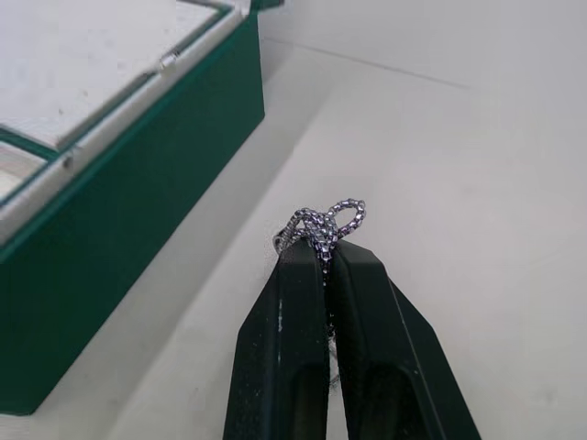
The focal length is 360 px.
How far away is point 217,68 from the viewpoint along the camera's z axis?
0.478 ft

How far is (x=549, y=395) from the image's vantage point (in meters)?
0.12

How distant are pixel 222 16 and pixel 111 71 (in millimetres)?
52

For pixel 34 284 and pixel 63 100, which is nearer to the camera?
pixel 34 284

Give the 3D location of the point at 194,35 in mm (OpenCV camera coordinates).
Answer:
(-39, -73, 141)

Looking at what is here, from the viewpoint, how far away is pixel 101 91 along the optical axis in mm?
124

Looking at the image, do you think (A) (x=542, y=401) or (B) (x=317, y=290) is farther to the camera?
(A) (x=542, y=401)

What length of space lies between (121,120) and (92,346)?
0.09 m

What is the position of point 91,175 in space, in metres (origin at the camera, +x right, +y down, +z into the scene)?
(-0.061, -0.013, 0.107)

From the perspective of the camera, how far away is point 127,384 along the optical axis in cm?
12.8

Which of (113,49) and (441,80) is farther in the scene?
(441,80)

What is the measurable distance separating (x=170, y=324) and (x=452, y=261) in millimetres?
121

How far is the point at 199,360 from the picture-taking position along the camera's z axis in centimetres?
13.4

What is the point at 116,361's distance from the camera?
132mm

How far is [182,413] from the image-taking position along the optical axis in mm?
123

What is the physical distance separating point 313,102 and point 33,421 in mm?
199

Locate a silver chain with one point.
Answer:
(326,221)

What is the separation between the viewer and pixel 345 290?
0.238 feet
